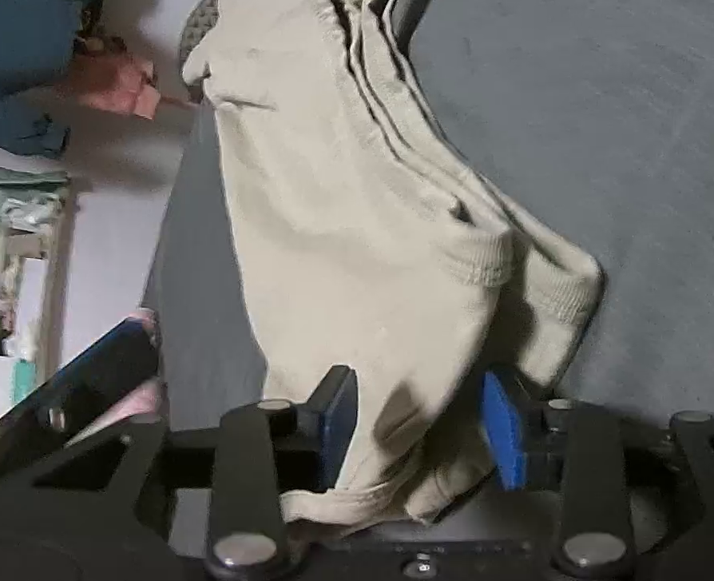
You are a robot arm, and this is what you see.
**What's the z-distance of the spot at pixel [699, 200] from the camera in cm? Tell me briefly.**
It's about 10.7 cm away.

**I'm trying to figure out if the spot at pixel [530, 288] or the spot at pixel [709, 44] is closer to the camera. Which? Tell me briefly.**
The spot at pixel [709, 44] is nearer the lens.

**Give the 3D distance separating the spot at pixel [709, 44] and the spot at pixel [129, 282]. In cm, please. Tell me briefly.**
They're about 134.6 cm apart.

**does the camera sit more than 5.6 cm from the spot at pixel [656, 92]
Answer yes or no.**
Yes

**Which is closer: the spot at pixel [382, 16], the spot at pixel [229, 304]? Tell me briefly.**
The spot at pixel [382, 16] is nearer.

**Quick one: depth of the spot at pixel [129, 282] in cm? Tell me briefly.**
Maybe 130.7 cm.

